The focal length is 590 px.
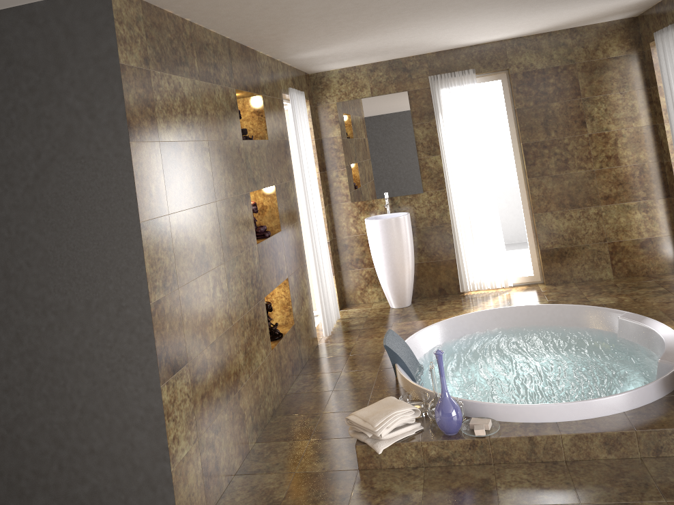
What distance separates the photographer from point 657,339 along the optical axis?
390 centimetres

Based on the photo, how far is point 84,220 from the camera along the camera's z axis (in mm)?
2675

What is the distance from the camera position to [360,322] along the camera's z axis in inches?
230

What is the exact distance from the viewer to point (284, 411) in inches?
163

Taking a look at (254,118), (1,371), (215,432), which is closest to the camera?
(1,371)

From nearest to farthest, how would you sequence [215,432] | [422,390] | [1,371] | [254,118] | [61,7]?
[61,7] → [1,371] → [215,432] → [422,390] → [254,118]

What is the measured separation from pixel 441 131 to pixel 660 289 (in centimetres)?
240

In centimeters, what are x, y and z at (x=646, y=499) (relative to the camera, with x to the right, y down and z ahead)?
(128, 99, 273)

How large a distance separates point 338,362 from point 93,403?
2320 mm

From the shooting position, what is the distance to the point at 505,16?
14.7 feet

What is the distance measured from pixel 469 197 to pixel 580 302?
1.39 metres

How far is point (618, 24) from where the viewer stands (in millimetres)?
5472

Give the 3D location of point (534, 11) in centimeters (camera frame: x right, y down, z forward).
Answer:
(159, -190, 444)

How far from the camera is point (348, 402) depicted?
4124 millimetres

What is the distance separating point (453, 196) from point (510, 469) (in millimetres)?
3402

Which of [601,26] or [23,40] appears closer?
[23,40]

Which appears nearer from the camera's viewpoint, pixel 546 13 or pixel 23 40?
pixel 23 40

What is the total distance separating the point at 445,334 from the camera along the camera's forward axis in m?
4.72

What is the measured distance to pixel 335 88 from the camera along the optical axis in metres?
6.11

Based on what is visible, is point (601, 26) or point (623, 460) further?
point (601, 26)

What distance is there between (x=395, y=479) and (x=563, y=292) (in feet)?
10.7

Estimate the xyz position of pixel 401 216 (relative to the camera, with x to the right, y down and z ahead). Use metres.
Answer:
(0.63, -0.36, 5.86)

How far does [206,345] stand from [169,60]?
1.49m
